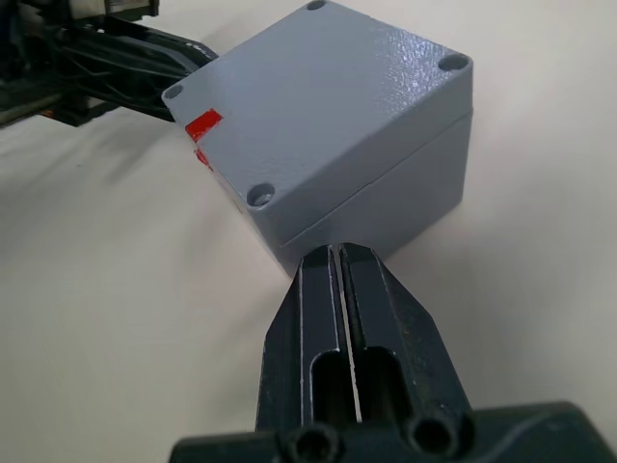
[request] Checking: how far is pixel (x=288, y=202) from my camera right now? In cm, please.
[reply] Roughly 8.4 centimetres from the viewpoint.
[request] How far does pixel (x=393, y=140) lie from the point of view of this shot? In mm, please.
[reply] Roughly 90 millimetres.
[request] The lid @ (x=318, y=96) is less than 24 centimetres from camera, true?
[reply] yes
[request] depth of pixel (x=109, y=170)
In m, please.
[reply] Pixel (x=109, y=170) sits about 0.185 metres away.
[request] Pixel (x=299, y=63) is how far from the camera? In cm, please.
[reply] It's 10.9 centimetres away.
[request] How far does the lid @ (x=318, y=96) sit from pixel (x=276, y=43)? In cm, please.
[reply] About 3.5 centimetres apart.
